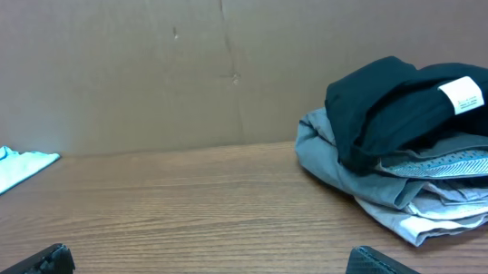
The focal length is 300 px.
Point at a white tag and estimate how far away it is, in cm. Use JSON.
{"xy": [463, 91], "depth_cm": 28.3}
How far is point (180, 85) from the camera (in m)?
0.63
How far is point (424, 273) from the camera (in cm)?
28.5
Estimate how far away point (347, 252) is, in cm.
32.5
